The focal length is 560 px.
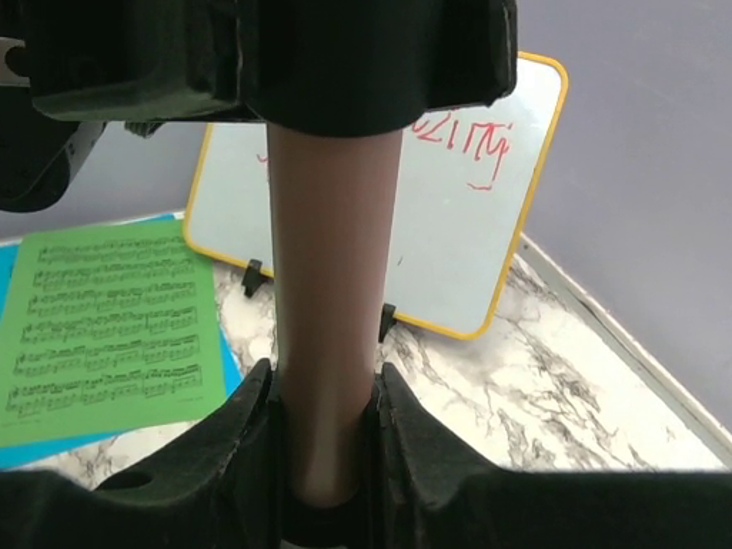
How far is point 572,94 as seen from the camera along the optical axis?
639 mm

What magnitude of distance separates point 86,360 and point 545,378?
447 millimetres

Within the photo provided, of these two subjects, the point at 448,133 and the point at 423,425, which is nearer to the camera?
the point at 423,425

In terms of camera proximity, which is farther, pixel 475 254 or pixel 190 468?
pixel 475 254

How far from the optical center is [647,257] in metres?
0.591

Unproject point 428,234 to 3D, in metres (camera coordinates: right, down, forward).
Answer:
(0.062, -0.039, 0.559)

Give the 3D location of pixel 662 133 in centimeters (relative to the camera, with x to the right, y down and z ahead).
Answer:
(28.7, -13.6, 54.8)

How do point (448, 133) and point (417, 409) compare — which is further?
point (448, 133)

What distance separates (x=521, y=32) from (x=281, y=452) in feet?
2.263

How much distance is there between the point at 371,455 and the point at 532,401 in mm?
457

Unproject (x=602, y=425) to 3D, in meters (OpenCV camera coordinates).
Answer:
(0.224, 0.143, 0.525)

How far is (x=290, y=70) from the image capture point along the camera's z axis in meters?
0.073

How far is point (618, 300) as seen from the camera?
0.638 meters

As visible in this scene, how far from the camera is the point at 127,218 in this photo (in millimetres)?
712

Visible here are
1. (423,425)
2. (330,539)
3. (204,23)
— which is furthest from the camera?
(330,539)

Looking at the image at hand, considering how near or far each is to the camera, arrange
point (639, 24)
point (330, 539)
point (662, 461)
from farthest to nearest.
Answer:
point (639, 24), point (662, 461), point (330, 539)

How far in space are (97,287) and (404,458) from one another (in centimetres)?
58.6

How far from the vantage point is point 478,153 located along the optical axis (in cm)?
54.5

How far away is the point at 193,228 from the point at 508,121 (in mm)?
348

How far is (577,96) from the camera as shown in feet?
2.084

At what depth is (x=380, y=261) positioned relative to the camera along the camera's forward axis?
9.6cm

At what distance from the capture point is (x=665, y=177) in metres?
0.555

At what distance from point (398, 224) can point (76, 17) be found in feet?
1.577
